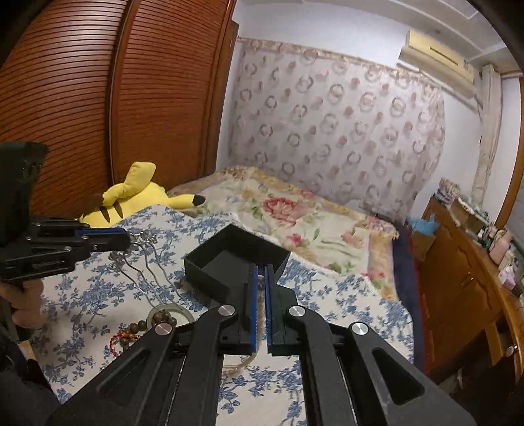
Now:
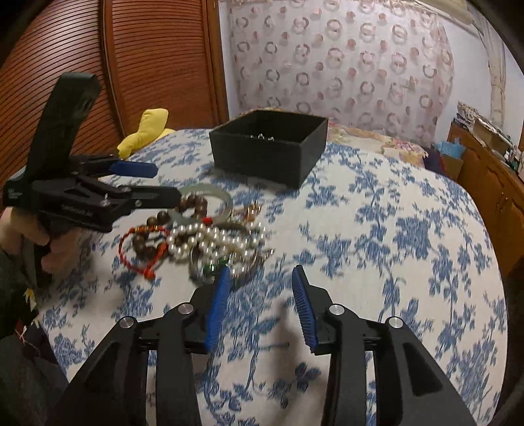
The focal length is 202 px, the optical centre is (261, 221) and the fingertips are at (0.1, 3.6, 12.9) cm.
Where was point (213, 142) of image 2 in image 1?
[185, 265]
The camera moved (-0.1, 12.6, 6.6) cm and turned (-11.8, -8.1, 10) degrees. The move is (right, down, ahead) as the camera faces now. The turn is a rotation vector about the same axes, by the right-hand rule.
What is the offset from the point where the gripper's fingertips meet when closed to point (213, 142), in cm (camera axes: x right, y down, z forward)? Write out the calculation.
Match in image 1: (185, 265)
Lens distortion: too large to triangulate
Estimated depth ≈ 25.0 cm
Right of the camera ≈ -6.4 cm
Down from the camera ≈ -10.4 cm
Offset = (right, down, depth) - fingertips = (-6.4, -10.4, 25.0) - (0.1, 3.6, 12.9) = (-6.5, -14.0, 12.1) cm
Between the fingers? no
